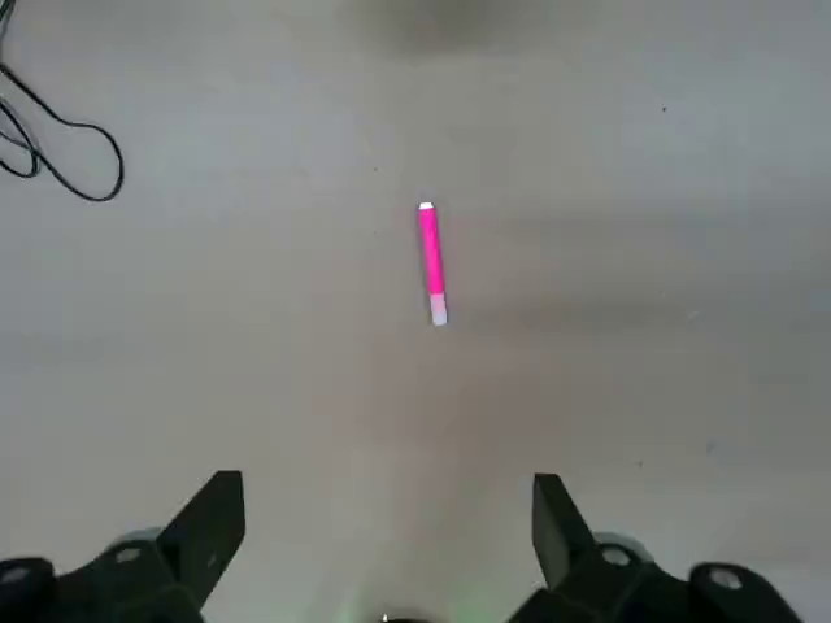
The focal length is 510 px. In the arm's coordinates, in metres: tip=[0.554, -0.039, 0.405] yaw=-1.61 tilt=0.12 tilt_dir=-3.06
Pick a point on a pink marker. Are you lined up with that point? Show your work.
Pink marker: at (431, 262)
Spot straight below the gripper: (411, 275)
Offset right in the picture: about 0.021 m
Offset up in the picture: about 0.016 m
Picture right, in the arm's axes = (cos(yaw), sin(yaw)) = (cos(-1.61), sin(-1.61)) = (-0.039, -0.999)
Picture up, in the arm's axes = (-sin(yaw), cos(yaw)) = (0.999, -0.039)
Move = offset right * picture right + offset up * picture up = 0.021 * (-0.039, -0.999) + 0.016 * (0.999, -0.039) = (0.015, -0.022) m
New position = tip + move = (0.554, -0.039) + (0.015, -0.022) = (0.569, -0.061) m
Length of the move = sqrt(0.015^2 + (-0.022)^2) = 0.027 m
Lined up (within 0.02 m)? 0.027 >= 0.02, so no
